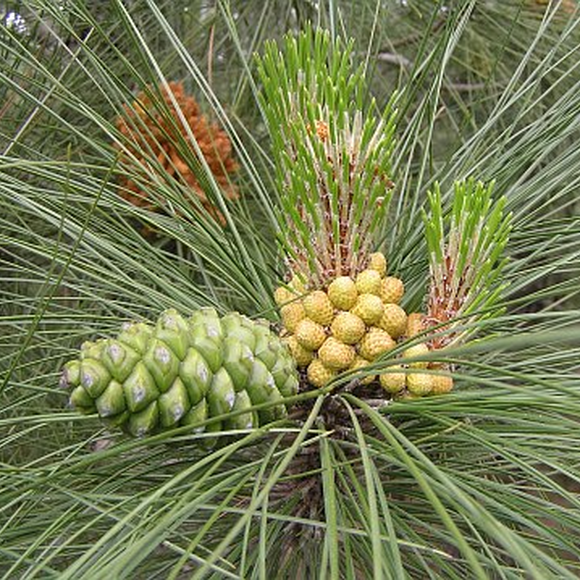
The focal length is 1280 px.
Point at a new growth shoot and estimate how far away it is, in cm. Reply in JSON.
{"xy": [325, 157], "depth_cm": 56.4}
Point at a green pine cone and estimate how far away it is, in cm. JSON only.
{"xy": [184, 375], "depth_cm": 51.4}
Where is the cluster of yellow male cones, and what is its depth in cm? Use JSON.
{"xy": [356, 332], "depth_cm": 56.9}
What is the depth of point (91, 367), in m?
0.50
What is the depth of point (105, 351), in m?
0.50
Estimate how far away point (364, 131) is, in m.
0.56
